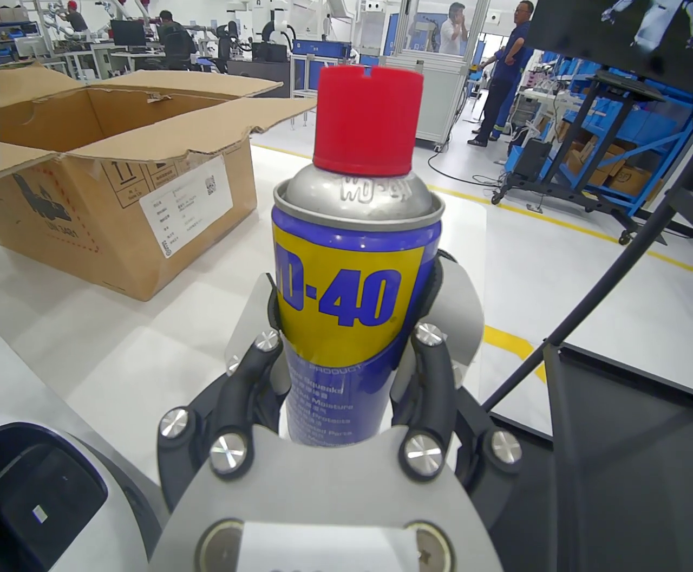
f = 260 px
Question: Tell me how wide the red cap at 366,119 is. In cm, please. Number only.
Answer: 3.1

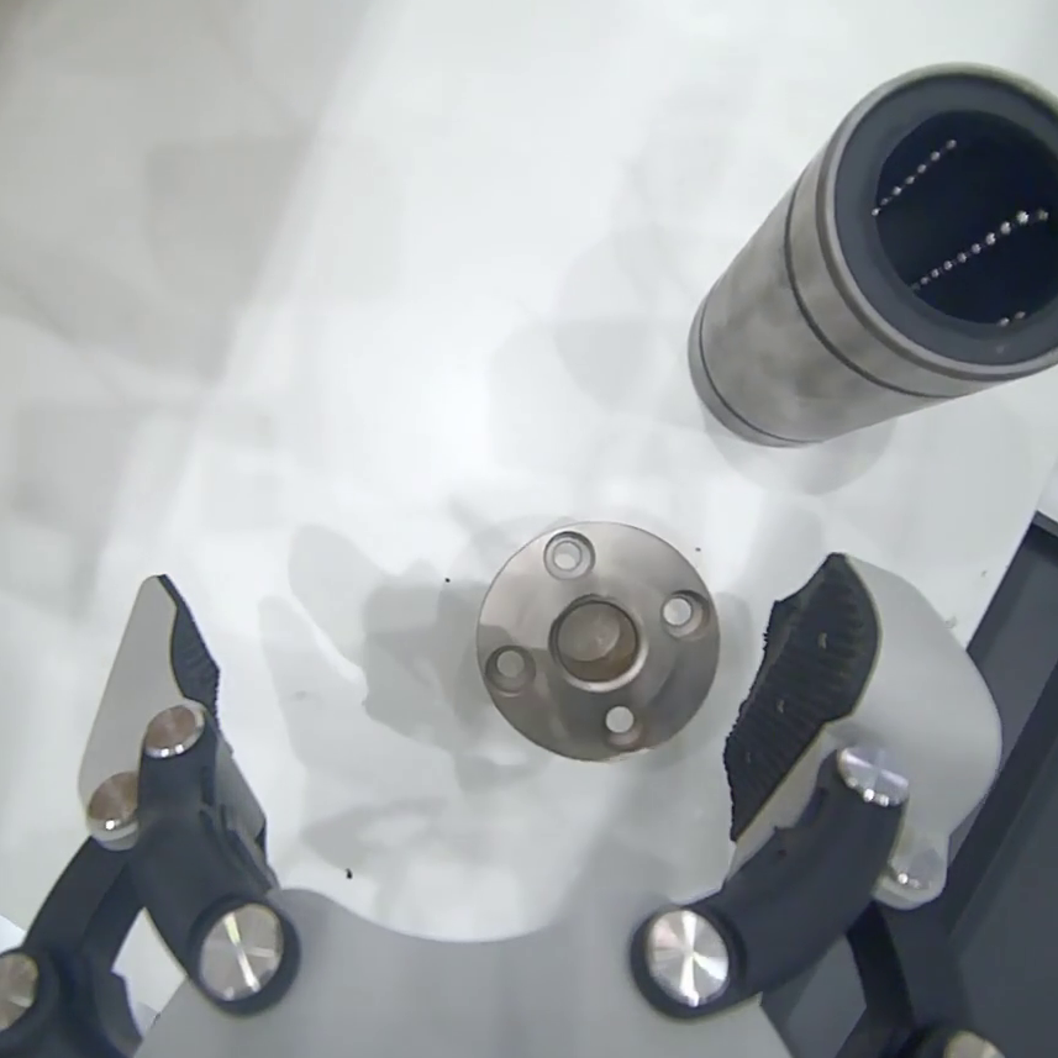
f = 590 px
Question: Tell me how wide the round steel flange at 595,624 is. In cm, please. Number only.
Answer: 5.6

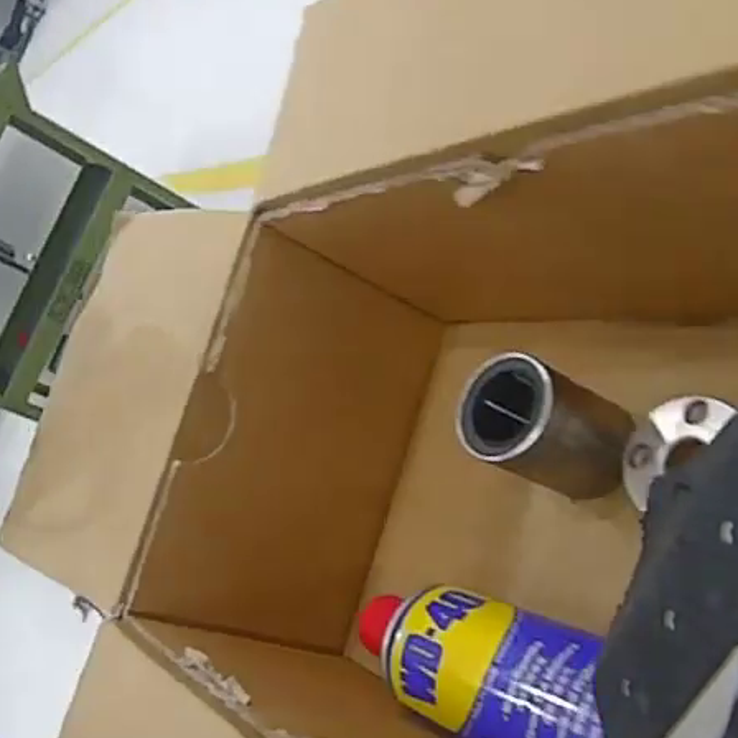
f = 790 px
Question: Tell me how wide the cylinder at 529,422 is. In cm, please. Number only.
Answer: 4.8

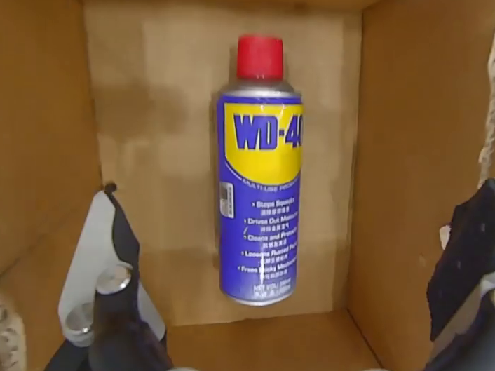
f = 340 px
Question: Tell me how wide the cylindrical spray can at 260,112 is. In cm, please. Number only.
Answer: 5.7

